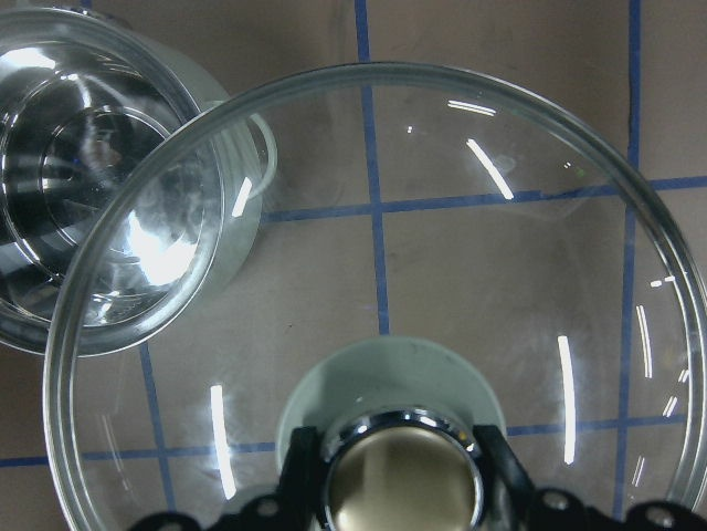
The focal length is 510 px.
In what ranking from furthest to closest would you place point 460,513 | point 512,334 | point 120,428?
point 120,428 > point 512,334 > point 460,513

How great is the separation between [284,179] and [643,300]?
0.36 m

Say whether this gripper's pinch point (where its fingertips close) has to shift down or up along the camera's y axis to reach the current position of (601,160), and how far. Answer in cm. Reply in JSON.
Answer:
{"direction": "up", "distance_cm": 9.7}

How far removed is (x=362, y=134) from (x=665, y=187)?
281mm

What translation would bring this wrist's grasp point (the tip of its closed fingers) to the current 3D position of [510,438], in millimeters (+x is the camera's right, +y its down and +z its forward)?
(142, 119, 358)

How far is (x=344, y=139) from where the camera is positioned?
1.524 feet

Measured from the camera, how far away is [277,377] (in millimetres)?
512

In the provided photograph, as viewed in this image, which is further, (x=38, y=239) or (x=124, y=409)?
(x=124, y=409)

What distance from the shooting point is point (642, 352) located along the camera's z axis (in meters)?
0.50

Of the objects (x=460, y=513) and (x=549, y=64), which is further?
(x=549, y=64)

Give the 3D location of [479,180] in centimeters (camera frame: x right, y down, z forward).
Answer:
(11.0, -7.5, 46.9)

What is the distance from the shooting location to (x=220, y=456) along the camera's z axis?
0.53m

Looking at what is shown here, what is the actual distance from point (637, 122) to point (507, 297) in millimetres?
194

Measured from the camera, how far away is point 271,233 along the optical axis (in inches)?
19.04

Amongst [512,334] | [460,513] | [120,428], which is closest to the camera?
[460,513]

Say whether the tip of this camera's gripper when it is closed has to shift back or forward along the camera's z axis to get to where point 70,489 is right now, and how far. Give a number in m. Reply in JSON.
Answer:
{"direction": "forward", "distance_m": 0.030}

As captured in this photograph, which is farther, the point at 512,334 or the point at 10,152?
the point at 512,334

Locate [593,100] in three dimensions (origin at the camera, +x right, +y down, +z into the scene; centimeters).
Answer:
(20.7, -14.4, 45.2)

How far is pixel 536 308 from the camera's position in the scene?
49.1cm

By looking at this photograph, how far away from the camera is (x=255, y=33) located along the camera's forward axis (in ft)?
1.47

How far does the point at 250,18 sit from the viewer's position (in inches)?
17.59

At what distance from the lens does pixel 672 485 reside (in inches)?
7.88

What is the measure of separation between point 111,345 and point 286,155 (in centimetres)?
21.8

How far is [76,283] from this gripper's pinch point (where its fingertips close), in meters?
0.13

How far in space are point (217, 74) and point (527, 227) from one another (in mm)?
314

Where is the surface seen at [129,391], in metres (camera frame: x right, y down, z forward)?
(-0.235, 0.131, 0.520)

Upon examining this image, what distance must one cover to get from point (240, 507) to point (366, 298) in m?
0.38
